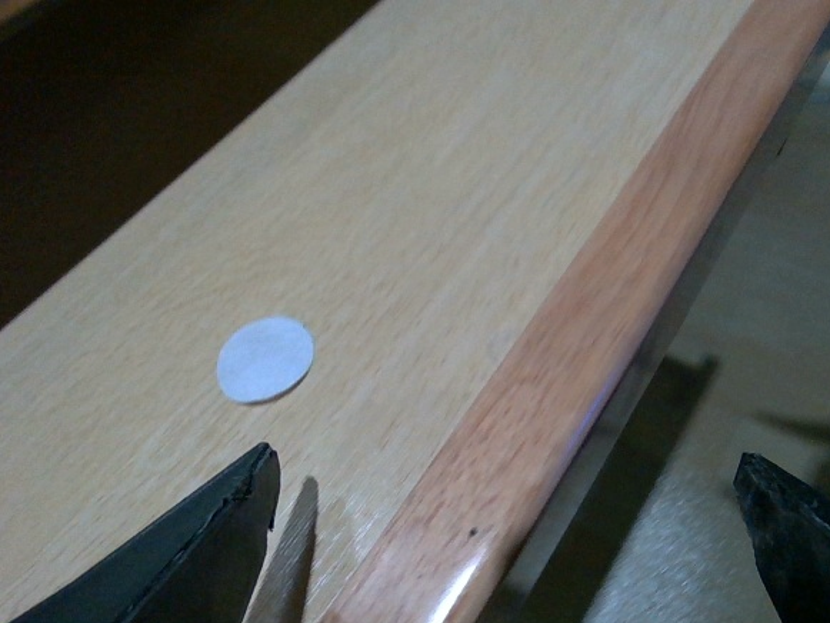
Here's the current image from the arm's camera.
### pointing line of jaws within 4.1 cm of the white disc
no

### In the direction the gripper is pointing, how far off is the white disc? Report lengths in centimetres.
4 cm

